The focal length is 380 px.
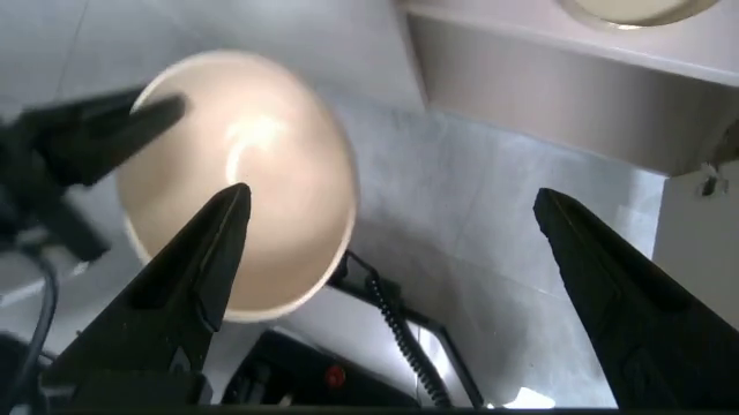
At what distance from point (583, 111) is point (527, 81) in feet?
0.297

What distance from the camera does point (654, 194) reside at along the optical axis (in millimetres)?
616

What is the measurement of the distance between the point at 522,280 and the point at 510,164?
211 mm

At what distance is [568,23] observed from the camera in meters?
0.300

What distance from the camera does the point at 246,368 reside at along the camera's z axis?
637mm

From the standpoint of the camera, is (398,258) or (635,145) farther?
(398,258)

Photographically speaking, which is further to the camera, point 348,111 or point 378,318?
point 348,111

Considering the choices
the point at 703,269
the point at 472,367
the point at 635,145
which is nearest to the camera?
the point at 703,269

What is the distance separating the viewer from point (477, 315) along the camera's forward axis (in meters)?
0.701

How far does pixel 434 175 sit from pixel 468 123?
115 mm

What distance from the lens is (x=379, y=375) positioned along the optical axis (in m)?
0.570

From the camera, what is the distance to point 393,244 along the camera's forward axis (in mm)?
754

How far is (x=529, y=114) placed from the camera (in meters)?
0.562

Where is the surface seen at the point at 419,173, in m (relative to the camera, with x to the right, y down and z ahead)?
(0.100, -0.067, 0.738)

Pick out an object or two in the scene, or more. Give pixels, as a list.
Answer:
- dish (624, 9)
- bowl (289, 190)

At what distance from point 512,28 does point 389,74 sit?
8.19 inches

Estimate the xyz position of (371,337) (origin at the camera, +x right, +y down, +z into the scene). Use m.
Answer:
(0.005, 0.196, 0.572)

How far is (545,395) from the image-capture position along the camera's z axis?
0.669 m
